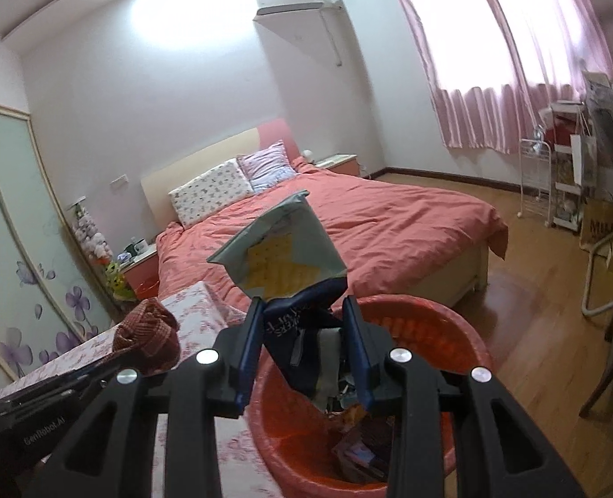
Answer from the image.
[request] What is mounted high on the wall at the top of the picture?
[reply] It is a white air conditioner.
[request] Please tell me the depth of point <115, 89> as seen from the camera. Measure in m.
[reply] about 1.73 metres
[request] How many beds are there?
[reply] One bed
[request] What's the straight distance from point <101, 174> over to the round red plastic basket at <463, 341>? Measure in m.
[reply] about 2.74 metres
[request] Checking: how far is the spot at <284, 256> from my camera right now? Measure in m.
[reply] about 0.12 metres
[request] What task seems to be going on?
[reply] The gripper seems to be putting an empty wrapper into a red bin, or lifting it out.
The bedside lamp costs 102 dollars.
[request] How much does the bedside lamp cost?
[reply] The bedside lamp costs 102 dollars.
[request] Which has the larger depth value, the round red plastic basket at <463, 341> or point <175, 112>?
[reply] point <175, 112>
